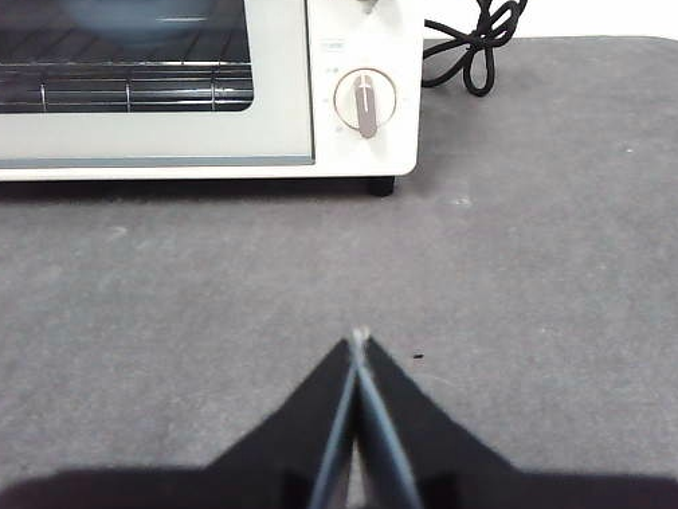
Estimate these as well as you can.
**What's the depth of the point at (x=102, y=298) in this frame, in centimetres? Round it.**
33 centimetres

**How far apart are the point at (x=102, y=298) and the point at (x=569, y=230) in real space, point to point, in centimetres? Round it.**
28 centimetres

**Looking at this photo, would you say the point at (x=619, y=382) is nearer to the camera than the point at (x=420, y=156)? Return a boolean.**
True

**How far away from the viewer does the point at (x=447, y=129) sit, in centimetres? Round it.**
50 centimetres

